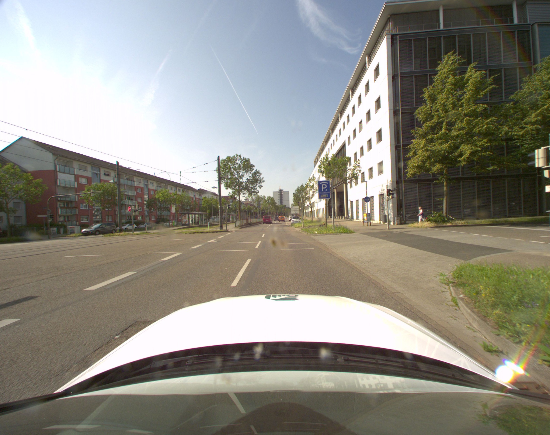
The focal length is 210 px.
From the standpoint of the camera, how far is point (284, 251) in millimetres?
8907

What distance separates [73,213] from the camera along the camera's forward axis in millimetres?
40730

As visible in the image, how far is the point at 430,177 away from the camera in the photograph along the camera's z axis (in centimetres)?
1987

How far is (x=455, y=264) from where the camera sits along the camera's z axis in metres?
4.98

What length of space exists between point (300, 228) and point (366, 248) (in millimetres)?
13410

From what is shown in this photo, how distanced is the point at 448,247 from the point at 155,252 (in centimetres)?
1246

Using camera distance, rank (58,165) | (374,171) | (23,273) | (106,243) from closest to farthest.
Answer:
(23,273) < (106,243) < (374,171) < (58,165)

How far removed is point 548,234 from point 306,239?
459 inches

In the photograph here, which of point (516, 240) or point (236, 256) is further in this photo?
point (516, 240)

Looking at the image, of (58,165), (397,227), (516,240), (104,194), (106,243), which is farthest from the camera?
(58,165)

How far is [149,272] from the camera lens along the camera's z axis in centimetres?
597

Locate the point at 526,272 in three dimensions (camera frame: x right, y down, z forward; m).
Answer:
(4.81, 1.07, 4.00)

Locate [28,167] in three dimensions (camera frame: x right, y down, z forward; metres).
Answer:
(-45.81, -8.78, 37.71)

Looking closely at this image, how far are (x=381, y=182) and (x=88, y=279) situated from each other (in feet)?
78.3

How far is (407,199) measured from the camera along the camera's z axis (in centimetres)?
2006

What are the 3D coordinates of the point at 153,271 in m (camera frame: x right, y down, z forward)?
(-3.68, 1.61, 6.03)

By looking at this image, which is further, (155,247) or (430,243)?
(155,247)

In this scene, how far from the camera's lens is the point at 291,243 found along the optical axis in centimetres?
1179

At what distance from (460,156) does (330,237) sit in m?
10.9

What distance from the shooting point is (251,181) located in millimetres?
31218

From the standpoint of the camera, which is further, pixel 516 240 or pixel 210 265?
pixel 516 240

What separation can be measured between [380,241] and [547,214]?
2183 cm

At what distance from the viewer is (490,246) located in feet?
25.8
